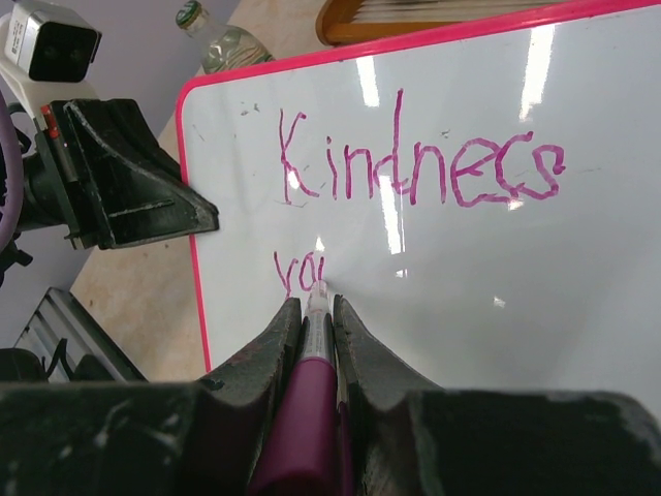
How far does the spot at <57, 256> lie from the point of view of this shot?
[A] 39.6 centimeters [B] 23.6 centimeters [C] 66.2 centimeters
[C]

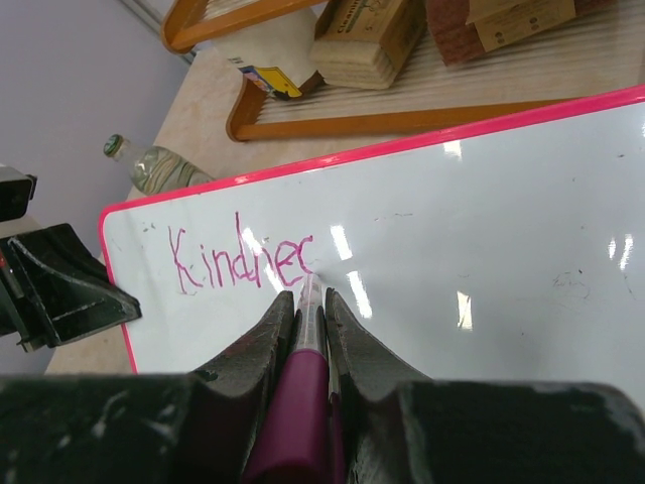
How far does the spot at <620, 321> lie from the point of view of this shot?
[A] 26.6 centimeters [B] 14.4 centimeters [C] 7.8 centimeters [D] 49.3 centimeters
[B]

